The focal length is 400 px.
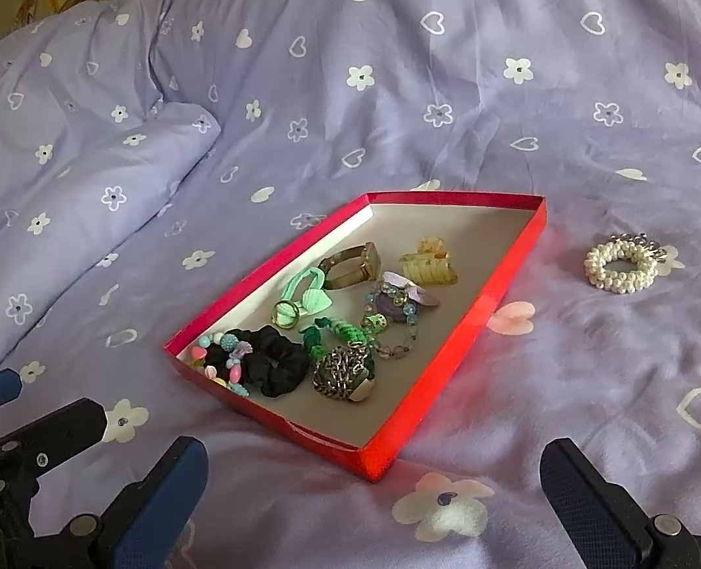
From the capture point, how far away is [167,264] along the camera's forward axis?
49.1 cm

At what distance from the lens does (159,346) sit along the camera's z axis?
1.117 feet

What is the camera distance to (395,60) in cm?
55.1

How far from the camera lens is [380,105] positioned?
570mm

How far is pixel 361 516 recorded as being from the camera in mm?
143

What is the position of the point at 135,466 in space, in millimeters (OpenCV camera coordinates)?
(-142, 114, 214)

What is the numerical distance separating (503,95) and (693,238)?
351 mm

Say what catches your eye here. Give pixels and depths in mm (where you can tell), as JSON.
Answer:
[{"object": "pearl bracelet", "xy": [620, 263]}, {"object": "red tray", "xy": [461, 332], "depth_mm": 218}]

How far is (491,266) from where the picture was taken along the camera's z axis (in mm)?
306

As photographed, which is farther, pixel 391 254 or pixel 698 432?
pixel 391 254

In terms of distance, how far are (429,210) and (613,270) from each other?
0.675ft

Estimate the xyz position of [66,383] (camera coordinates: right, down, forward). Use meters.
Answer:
(-0.292, 0.092, 0.328)

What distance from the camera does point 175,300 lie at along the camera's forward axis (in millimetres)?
408

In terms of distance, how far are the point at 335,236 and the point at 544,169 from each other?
246 millimetres

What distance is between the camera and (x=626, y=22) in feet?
1.273

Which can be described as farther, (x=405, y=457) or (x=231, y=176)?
(x=231, y=176)

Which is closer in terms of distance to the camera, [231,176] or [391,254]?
[391,254]

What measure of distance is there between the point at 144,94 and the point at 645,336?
1.026 metres
